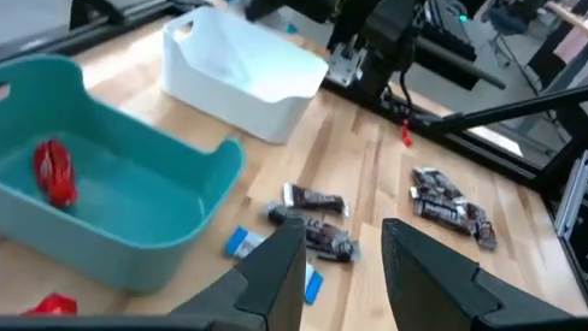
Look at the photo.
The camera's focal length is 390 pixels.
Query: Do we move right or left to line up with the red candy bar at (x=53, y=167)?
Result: left
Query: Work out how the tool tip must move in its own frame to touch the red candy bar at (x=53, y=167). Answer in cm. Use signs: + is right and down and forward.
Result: (-22.3, 5.6, 20.4)
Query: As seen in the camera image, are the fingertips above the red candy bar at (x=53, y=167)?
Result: no
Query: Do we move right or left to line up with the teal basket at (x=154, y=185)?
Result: left
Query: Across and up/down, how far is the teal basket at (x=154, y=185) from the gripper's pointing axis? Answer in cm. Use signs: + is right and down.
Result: (-15.8, 8.8)
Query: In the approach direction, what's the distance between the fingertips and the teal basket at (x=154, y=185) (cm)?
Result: 24.4
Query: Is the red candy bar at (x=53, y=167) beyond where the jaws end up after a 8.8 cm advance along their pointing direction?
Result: yes
